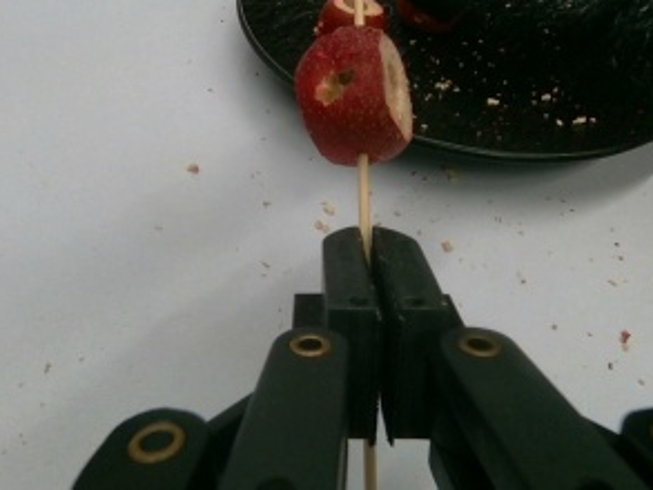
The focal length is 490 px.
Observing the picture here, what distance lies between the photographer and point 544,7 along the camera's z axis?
25.2 cm

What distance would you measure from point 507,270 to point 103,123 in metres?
0.163

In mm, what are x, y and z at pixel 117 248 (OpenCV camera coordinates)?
(-69, 1, 157)

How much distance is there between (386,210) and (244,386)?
0.080 meters

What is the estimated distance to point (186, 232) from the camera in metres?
0.163

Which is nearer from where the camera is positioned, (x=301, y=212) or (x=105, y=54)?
(x=301, y=212)

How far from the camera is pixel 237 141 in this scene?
19.1 centimetres

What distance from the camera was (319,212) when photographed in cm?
17.3

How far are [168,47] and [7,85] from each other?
0.070m

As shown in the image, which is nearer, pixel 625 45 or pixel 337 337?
pixel 337 337

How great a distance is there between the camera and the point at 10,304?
0.469 ft

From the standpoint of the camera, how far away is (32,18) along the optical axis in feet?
0.761

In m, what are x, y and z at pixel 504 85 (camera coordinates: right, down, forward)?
(0.077, -0.069, 0.211)

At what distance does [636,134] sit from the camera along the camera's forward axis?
0.178m

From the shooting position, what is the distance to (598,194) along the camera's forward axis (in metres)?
0.188

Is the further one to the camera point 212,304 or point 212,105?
point 212,105

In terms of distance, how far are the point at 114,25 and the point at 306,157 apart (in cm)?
12.8

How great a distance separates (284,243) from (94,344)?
6.5 centimetres

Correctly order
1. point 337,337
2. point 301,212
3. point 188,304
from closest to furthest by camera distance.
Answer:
point 337,337, point 188,304, point 301,212

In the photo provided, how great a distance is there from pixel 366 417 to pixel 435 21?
0.657 ft

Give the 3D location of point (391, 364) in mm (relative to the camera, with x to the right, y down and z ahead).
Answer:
(10, 19, 79)

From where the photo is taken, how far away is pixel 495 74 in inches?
8.48

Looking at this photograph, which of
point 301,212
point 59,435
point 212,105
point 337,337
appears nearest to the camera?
point 337,337
